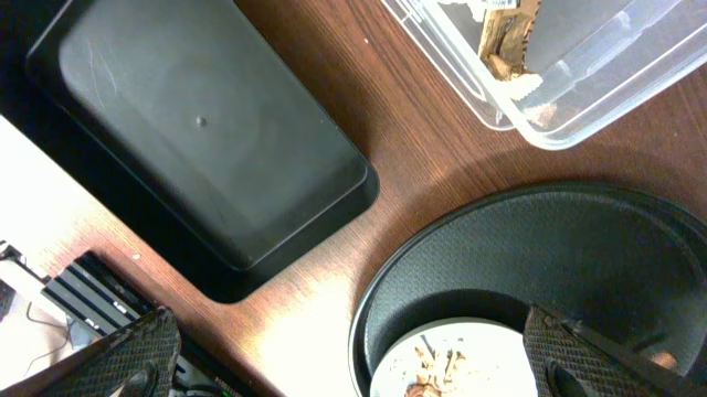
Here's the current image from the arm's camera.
Operator: teleop check: sideways distance from claw to the shallow black rectangular tray @ column 152, row 93? (Unit: cm)
Robot: left 16.3 centimetres
Operator: Robot self-check: advance 40 centimetres in gripper direction; still short of the round tray @ column 586, row 248?
Robot: no
Operator: Does aligning the hand with the round tray @ column 586, row 248 involve moving right?
Robot: yes
Operator: What's the approach-axis offset to the shallow black rectangular tray @ column 152, row 93 from the fingertips? (Unit: cm)
Robot: about 22.8 centimetres
